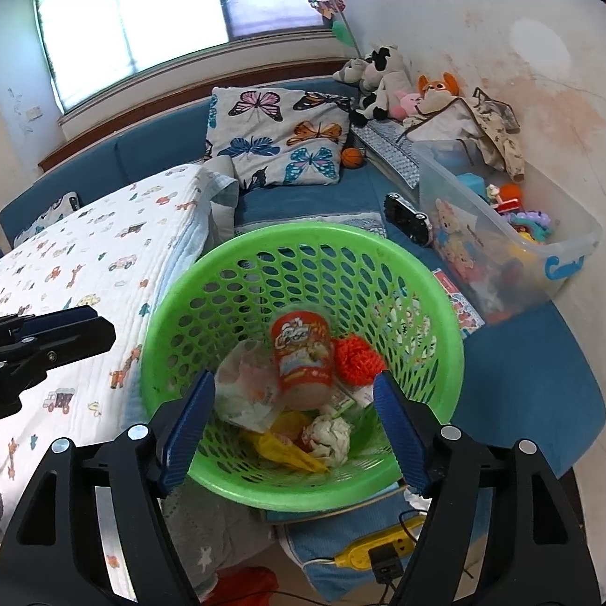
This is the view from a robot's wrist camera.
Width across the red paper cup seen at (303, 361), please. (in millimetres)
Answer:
around 68 mm
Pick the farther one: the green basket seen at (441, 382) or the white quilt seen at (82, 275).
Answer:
the white quilt
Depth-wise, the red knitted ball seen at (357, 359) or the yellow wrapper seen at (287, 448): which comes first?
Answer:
the yellow wrapper
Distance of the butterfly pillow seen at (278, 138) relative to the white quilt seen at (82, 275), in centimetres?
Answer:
around 92 cm
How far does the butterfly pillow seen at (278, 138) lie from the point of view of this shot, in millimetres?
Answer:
around 998 mm
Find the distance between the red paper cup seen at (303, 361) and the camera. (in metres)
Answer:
around 0.32 m
